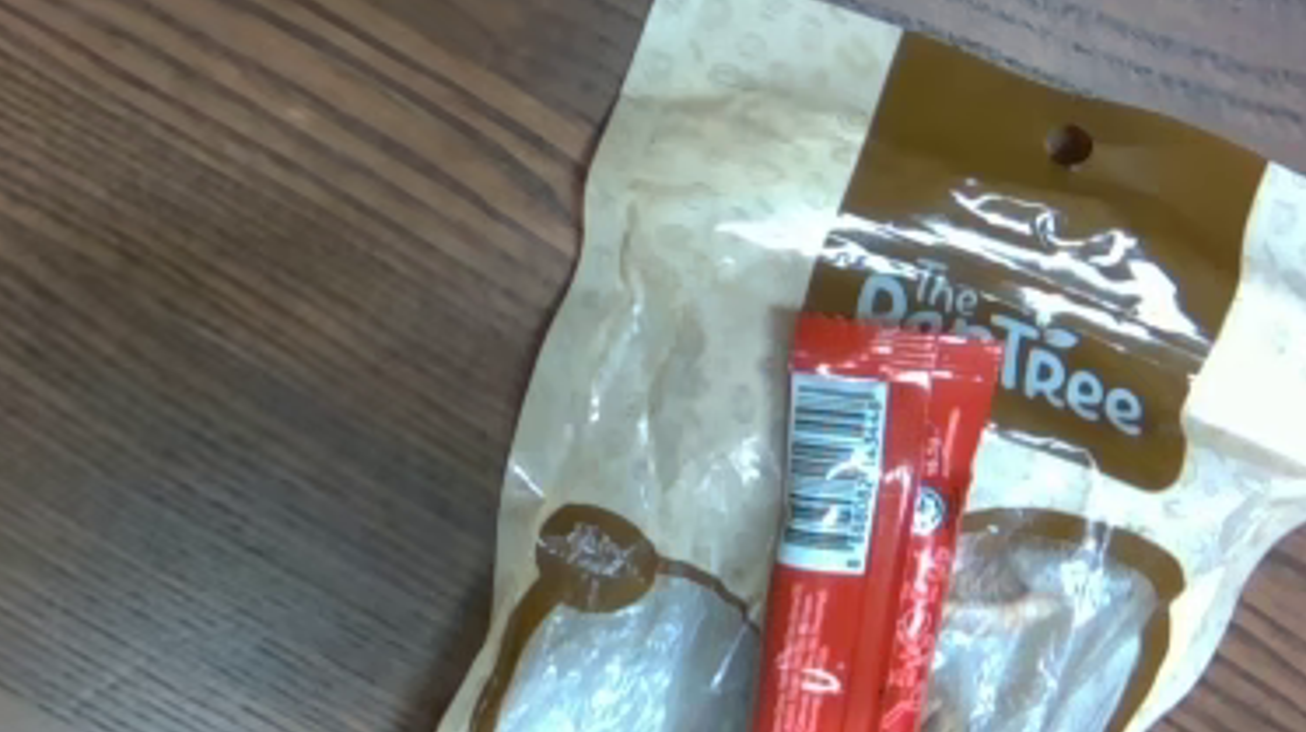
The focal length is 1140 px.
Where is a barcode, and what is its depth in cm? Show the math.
Position in the image: (831, 474)
Edges: (825, 568), (840, 379)
Apparent size = sqrt((840 - 825)^2 + (568 - 379)^2) = 190 px
Actual size ≈ 3.2 cm
Depth = focal length * actual size / apparent size = 1140 * 3.2 / 190 = 19.2 cm
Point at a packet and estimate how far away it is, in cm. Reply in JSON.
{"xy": [842, 173], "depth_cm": 19.7}
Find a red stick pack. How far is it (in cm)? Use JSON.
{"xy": [887, 383], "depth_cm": 18.7}
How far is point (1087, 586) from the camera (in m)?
0.20
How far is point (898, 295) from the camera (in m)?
0.20
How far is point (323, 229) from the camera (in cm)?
21.9
